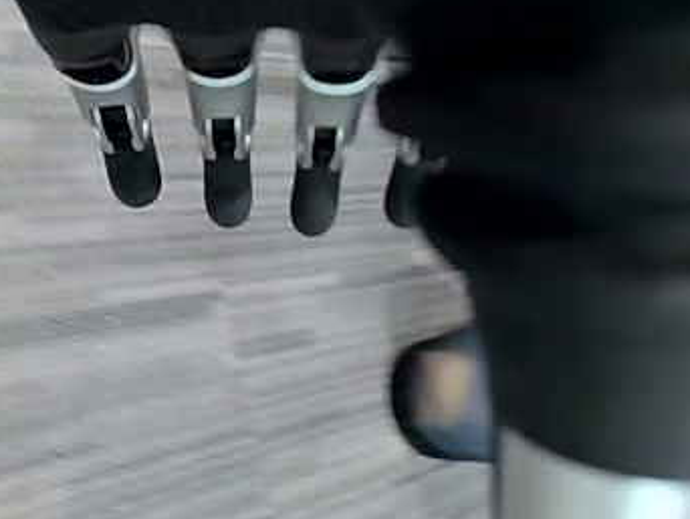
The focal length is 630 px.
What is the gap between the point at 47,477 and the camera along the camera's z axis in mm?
543

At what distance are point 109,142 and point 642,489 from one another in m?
0.154

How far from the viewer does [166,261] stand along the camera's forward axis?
66.3 cm

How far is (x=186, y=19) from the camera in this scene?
0.095 metres

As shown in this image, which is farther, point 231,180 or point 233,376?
point 233,376

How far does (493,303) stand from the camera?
0.064 metres

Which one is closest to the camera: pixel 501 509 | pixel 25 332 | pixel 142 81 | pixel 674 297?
pixel 674 297

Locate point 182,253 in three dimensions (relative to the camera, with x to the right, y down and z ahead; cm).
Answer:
(-17.6, -0.6, 67.7)

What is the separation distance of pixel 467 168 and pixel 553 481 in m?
0.034

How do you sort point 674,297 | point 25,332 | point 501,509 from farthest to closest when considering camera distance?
point 25,332, point 501,509, point 674,297

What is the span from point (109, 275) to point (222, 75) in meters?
0.516

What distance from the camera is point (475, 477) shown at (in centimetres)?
83.0

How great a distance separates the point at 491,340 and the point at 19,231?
2.004 feet

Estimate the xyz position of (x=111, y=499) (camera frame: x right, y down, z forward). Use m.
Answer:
(-0.220, 0.226, 0.569)

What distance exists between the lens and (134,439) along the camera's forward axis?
0.596 metres

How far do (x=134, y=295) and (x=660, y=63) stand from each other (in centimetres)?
63.4

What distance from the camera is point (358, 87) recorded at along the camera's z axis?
14.2 centimetres

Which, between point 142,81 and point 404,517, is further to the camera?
point 404,517

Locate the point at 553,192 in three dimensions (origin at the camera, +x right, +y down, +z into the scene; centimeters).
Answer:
(1.8, -0.6, 5.6)

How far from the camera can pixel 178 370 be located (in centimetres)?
63.9

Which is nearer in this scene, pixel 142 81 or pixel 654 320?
pixel 654 320

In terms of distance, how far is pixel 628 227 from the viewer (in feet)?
0.172

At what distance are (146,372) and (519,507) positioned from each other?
598 millimetres
